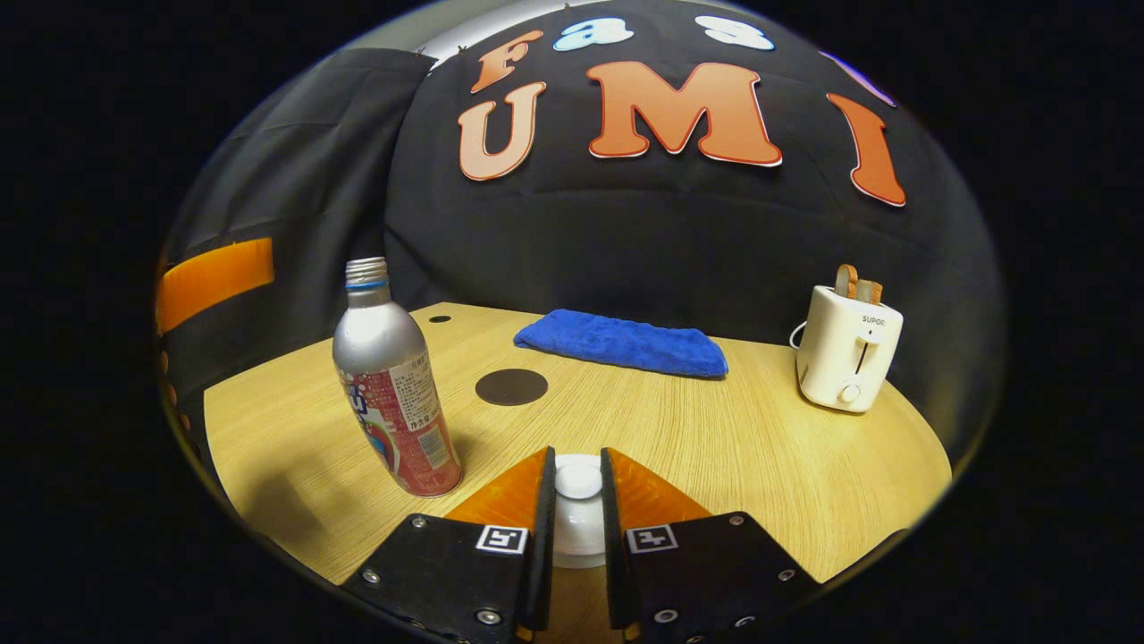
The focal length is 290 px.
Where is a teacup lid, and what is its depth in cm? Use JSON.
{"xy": [578, 479], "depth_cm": 11.8}
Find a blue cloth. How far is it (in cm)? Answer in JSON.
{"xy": [626, 344], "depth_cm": 45.8}
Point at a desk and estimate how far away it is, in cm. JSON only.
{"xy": [761, 447], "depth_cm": 22.2}
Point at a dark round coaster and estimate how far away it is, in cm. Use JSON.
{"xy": [512, 386], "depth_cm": 35.8}
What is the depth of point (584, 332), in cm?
51.4
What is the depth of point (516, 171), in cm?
56.4
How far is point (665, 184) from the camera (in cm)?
44.4
